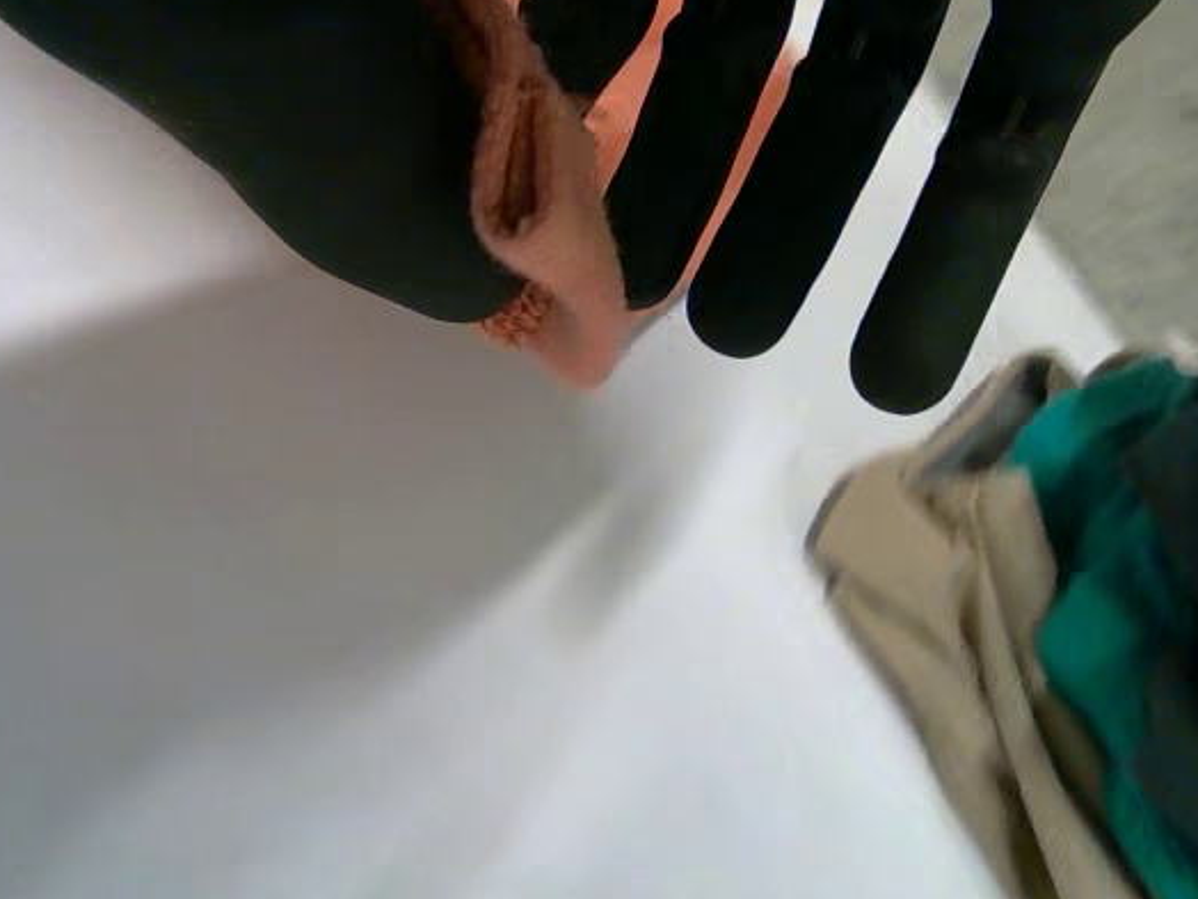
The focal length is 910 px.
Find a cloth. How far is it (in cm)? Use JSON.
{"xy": [1121, 611], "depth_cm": 21.8}
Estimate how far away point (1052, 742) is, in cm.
22.4
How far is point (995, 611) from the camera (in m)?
0.233
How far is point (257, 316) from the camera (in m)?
0.176
